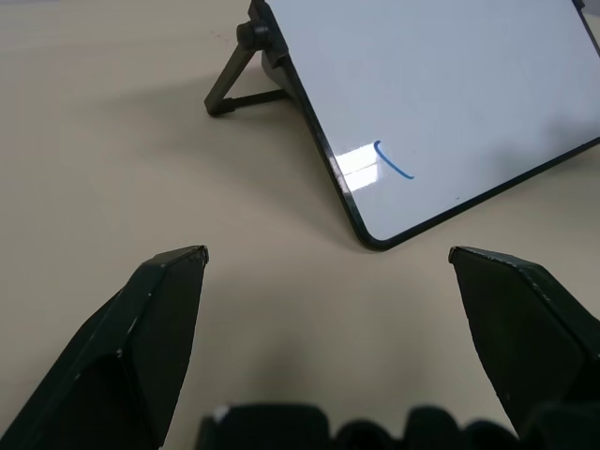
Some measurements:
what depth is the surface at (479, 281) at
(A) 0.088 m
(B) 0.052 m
(A)
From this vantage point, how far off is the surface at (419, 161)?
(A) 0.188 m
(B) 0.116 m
(A)
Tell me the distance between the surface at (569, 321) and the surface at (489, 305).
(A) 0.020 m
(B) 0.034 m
(A)
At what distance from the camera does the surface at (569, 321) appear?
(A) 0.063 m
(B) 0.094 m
(A)
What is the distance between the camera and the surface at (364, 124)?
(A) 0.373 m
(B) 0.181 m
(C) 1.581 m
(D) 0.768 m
(B)
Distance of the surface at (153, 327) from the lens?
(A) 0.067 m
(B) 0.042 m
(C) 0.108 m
(A)
